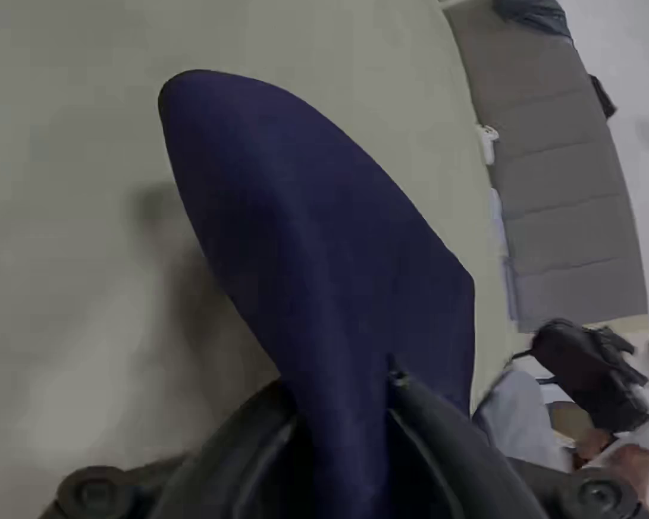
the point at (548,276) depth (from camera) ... 30.2 in
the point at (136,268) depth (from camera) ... 4.1 in
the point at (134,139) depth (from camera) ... 4.2 in
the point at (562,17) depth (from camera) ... 26.5 in
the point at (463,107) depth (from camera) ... 26.4 in
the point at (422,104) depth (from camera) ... 15.7 in
